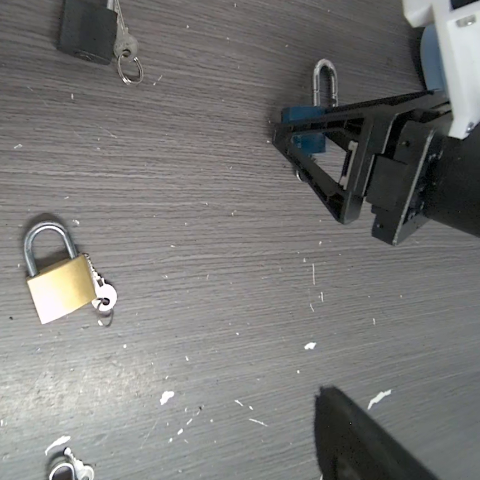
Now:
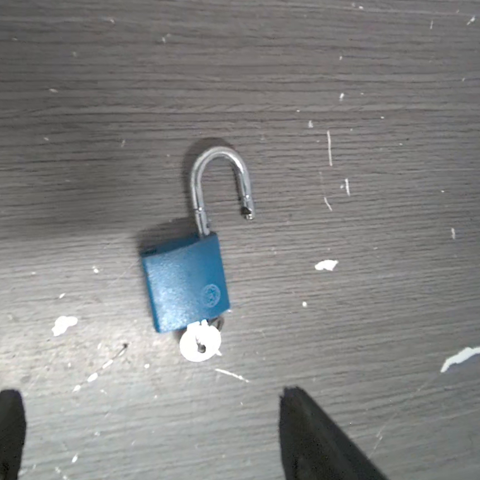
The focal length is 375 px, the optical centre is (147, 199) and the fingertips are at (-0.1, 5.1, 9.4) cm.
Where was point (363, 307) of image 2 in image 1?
[328, 371]
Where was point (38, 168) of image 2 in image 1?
[160, 295]
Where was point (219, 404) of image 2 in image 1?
[249, 442]
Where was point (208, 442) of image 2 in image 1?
[242, 469]
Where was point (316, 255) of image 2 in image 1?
[305, 340]
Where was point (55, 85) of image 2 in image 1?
[174, 243]
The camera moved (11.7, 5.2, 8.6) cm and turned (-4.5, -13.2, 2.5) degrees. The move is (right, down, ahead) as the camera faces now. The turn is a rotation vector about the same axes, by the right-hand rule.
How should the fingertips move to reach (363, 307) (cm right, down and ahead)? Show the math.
Same point in image 1: (328, 371)
Lens distortion: small
With the camera's turn undone = (328, 371) rotated by (4.5, 13.2, -2.5) degrees = (449, 349)
Disparity in x = 449 - 363 = 86 px
Pixels from centre = 449 - 147 = 302 px
Depth = (focal length * move right - pixels from centre * move ahead) / disparity = (375 * 11.7 - 302 * 8.6) / 86 = (4387.5 - 2597.2) / 86 = 1790.3 / 86 = 20.8 cm
Right of the camera ≈ 12.0 cm
Down from the camera ≈ 5.6 cm
From the fingertips = (right, down, depth) - fingertips = (12.0, 5.6, 20.8) - (-0.1, 5.1, 9.4) = (12.1, 0.5, 11.4) cm
Would closing now pinch that exact spot? no
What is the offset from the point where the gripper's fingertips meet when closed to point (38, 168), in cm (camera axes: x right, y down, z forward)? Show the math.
Same point in image 1: (160, 295)
Lens distortion: small
With the camera's turn undone = (160, 295) rotated by (4.5, 13.2, -2.5) degrees = (251, 264)
Disparity in x = 251 - 38 = 213 px
Pixels from centre = 251 - 147 = 104 px
Depth = (focal length * move right - pixels from centre * move ahead) / disparity = (375 * 11.7 - 104 * 8.6) / 213 = (4387.5 - 894.4) / 213 = 3493.1 / 213 = 16.4 cm
Right of the camera = (x - centre x) * depth / focal length = (38 - 147) * 16.4 / 375 = -4.8 cm
Down from the camera = (y - centre y) * depth / focal length = (168 - 199) * 16.4 / 375 = -1.4 cm
From the fingertips = (right, down, depth) - fingertips = (-4.8, -1.4, 16.4) - (-0.1, 5.1, 9.4) = (-4.7, -6.5, 7.0) cm
Would closing now pinch that exact spot? no
